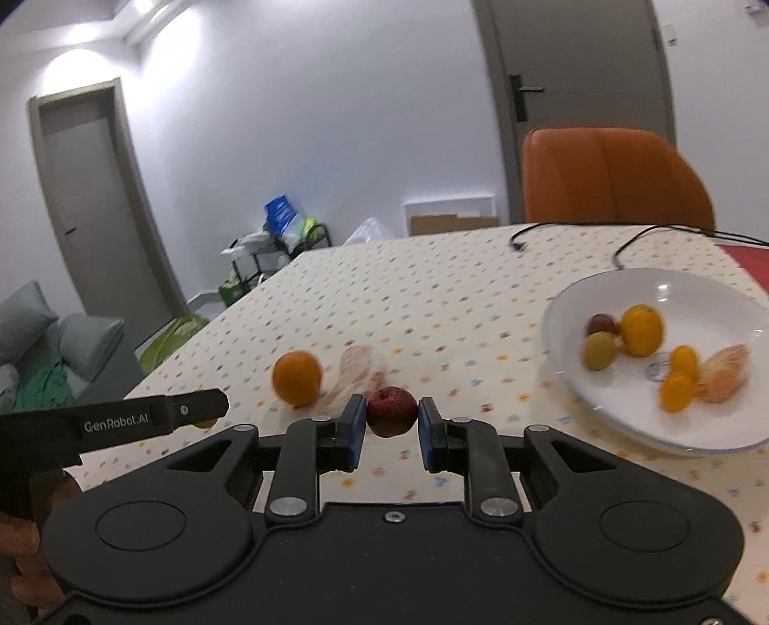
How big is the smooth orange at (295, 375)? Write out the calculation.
Real span ≈ 4.3 cm
Endpoints: (291, 351), (302, 407)
Span in pixels = √((302 - 291)² + (407 - 351)²) = 57 px
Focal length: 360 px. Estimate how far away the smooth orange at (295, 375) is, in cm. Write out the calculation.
Depth = focal length · real span / span in pixels = 360 · 4.3 / 57 = 27.2 cm
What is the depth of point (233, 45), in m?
1.554
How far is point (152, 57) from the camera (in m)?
1.683
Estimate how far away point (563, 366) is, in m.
0.206
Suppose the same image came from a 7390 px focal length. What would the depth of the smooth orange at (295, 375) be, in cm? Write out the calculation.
Depth = focal length · real span / span in pixels = 7390 · 4.3 / 57 = 557.5 cm
